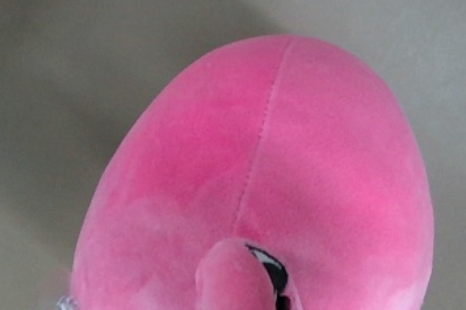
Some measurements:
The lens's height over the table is 453 mm.
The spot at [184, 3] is 0 mm above the table.
